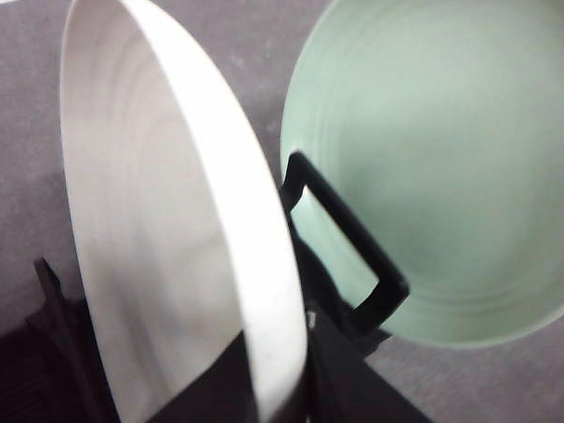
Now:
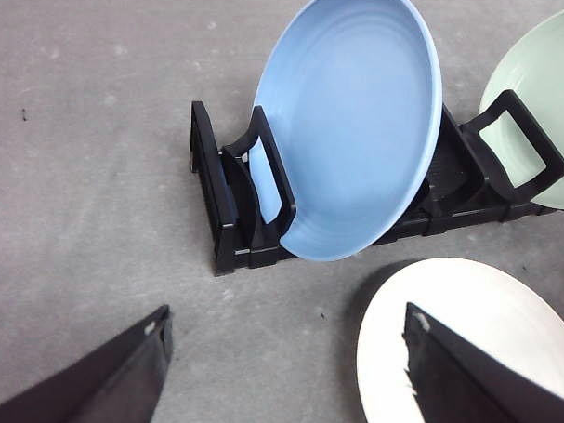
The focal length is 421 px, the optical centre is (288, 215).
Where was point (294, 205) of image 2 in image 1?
out of view
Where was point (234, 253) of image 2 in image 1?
out of view
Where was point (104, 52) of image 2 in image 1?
out of view
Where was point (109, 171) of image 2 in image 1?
out of view
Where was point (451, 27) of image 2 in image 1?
[258, 37]
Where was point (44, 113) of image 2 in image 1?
out of view
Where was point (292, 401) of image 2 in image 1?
out of view
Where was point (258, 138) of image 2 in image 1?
out of view
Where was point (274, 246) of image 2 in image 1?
out of view
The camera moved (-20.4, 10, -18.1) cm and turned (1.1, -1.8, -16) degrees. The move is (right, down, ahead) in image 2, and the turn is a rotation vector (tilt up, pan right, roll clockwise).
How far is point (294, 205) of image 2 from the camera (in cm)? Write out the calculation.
Match in image 1: out of view, so can't triangulate
Depth ≈ 31.0 cm
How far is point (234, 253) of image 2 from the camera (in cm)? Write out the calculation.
Match in image 1: out of view, so can't triangulate
Depth ≈ 33.6 cm
